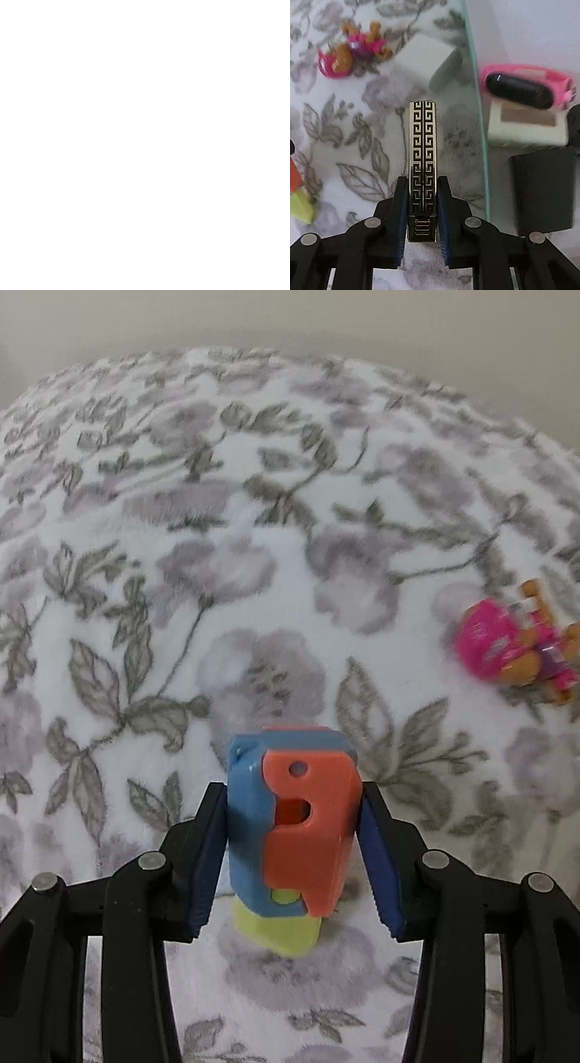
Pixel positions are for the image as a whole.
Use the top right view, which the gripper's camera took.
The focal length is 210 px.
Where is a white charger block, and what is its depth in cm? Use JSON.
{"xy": [433, 61], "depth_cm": 15.7}
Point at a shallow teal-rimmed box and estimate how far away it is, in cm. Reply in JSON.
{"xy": [479, 99], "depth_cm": 13.3}
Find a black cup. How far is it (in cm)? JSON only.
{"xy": [545, 191], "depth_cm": 10.2}
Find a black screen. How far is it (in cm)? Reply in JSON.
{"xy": [522, 89], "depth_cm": 11.1}
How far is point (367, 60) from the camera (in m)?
0.218
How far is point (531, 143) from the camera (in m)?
0.114
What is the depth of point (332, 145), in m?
0.203
